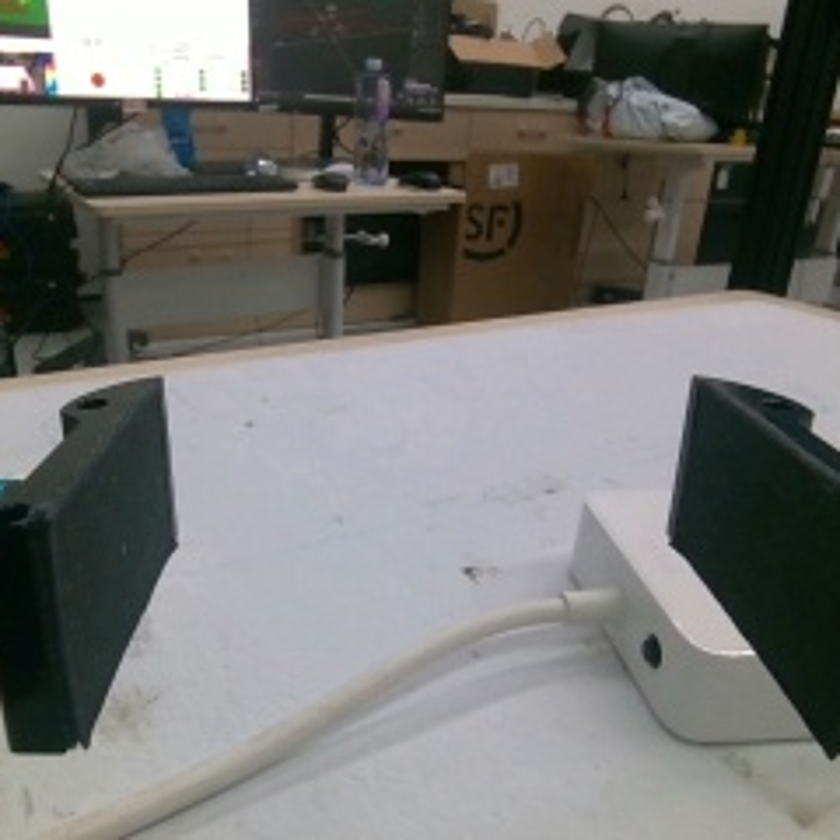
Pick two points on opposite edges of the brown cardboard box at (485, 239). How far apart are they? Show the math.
Real size: about 61.2 cm
Opposite edges: (425, 239), (579, 239)
Size in the image = 579 - 425 = 154 px
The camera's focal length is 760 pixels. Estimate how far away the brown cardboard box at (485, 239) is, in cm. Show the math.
Depth = focal length * real size / size in the image = 760 * 61.2 / 154 = 302.0 cm
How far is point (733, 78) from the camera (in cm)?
266.9
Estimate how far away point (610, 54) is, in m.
2.96
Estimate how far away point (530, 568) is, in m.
0.28
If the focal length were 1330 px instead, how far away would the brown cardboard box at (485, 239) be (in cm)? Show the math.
Depth = focal length * real size / size in the image = 1330 * 61.2 / 154 = 528.5 cm
